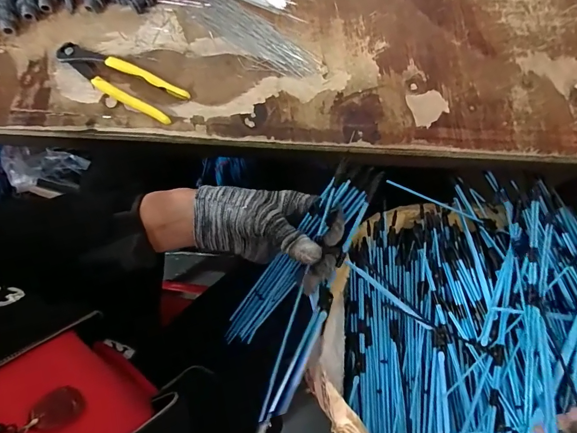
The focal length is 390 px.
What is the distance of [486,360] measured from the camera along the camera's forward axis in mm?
384

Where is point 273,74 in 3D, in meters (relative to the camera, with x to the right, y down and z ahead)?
(-0.018, -0.170, 0.459)

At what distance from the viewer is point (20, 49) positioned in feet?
1.597

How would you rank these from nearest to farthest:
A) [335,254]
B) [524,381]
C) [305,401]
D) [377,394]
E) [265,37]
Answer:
[335,254] < [524,381] < [377,394] < [265,37] < [305,401]

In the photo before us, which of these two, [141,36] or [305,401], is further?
[305,401]

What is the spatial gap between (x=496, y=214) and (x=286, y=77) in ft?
1.004

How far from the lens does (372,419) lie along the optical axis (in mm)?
420

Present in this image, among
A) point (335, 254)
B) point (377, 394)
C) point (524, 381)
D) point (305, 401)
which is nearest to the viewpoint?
point (335, 254)

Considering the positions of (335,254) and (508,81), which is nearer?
(335,254)

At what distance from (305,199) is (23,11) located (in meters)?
0.428

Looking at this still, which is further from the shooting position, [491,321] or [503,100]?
[503,100]

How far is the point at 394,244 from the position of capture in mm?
456

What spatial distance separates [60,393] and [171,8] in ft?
1.463

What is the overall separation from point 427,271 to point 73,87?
18.30 inches

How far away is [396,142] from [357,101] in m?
0.067

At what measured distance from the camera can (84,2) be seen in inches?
18.65

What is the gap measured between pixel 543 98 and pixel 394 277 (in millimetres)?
269

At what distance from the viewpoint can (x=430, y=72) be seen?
0.452m

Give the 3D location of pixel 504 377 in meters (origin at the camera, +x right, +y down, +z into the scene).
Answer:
(0.216, 0.160, 0.382)

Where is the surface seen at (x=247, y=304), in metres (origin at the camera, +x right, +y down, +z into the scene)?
(-0.044, 0.096, 0.423)

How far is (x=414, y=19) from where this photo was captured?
0.472 m

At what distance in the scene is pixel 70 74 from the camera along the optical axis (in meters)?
0.467

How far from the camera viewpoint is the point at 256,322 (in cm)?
44.2
